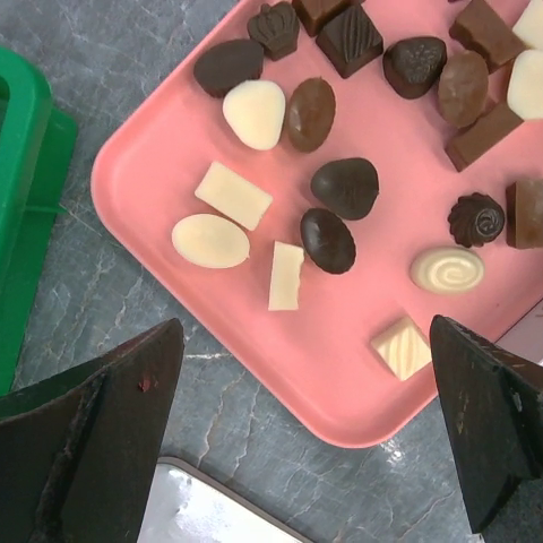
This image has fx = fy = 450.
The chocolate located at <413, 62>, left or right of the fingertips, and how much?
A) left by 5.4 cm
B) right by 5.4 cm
B) right by 5.4 cm

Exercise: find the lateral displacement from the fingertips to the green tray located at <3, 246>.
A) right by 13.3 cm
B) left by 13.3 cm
B) left by 13.3 cm

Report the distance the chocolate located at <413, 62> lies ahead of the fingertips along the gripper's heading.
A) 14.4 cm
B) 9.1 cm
A) 14.4 cm

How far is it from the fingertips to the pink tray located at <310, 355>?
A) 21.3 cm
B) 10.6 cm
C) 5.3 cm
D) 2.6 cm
B) 10.6 cm

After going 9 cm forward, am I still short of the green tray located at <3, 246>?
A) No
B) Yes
A) No

